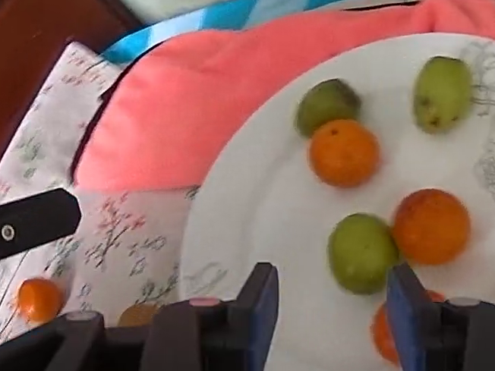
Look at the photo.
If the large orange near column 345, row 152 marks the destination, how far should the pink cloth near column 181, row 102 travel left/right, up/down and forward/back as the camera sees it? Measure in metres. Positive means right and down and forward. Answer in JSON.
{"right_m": 0.101, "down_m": 0.031, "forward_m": -0.093}
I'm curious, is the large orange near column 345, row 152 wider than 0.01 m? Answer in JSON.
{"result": true}
